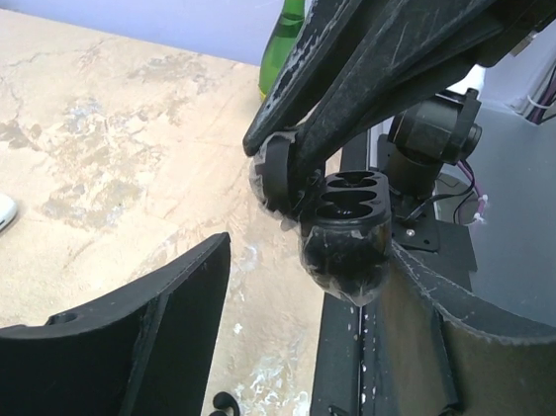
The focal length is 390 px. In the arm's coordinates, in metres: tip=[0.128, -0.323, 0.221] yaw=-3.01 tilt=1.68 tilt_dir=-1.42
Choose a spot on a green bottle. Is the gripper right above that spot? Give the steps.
Green bottle: at (291, 20)
Going straight down, the gripper lands at: (301, 245)
Offset right in the picture ≈ -0.020 m
Offset up in the picture ≈ 0.396 m
Picture right, in the arm's axes = (cos(yaw), sin(yaw)) = (cos(-3.01), sin(-3.01)) = (-0.991, -0.131)
Picture up, in the arm's axes = (-sin(yaw), cos(yaw)) = (0.131, -0.991)
Move = offset right × picture right + offset up × picture up = -0.020 × (-0.991, -0.131) + 0.396 × (0.131, -0.991) = (0.072, -0.390) m
Target = tip + move = (0.128, -0.323) + (0.072, -0.390) = (0.200, -0.713) m
Length of the move = √(0.072² + (-0.390)²) = 0.397 m
Lined up (within 0.02 m)? 0.397 ≥ 0.02, so no
